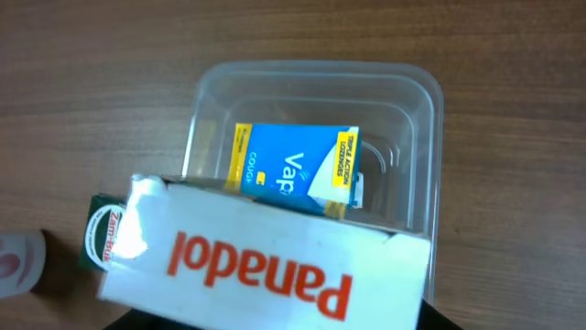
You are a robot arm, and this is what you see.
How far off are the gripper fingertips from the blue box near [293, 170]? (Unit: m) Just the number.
0.087
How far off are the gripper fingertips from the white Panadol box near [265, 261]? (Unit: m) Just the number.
0.042
